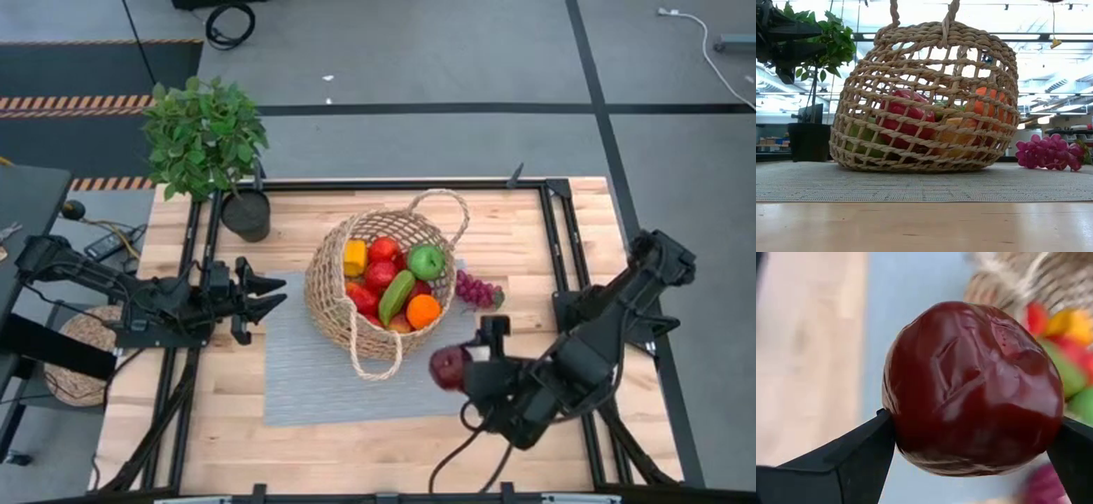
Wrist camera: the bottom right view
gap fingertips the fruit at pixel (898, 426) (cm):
3.6
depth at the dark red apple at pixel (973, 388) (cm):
7.7
